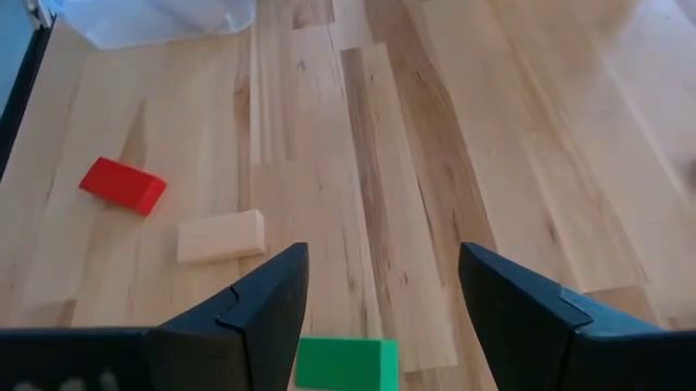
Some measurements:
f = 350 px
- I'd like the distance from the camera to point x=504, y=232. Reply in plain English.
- Measured from the camera, point x=504, y=232 is 25.0 centimetres away.
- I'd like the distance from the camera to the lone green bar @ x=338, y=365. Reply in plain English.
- Measured from the camera, the lone green bar @ x=338, y=365 is 21.3 centimetres away.
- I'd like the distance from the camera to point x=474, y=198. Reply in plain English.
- Measured from the camera, point x=474, y=198 is 26.3 centimetres away.
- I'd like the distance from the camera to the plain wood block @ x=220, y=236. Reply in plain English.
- Measured from the camera, the plain wood block @ x=220, y=236 is 25.5 centimetres away.
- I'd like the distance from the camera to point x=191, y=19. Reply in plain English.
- Measured from the camera, point x=191, y=19 is 34.2 centimetres away.
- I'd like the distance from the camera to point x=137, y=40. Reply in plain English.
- Measured from the camera, point x=137, y=40 is 36.2 centimetres away.
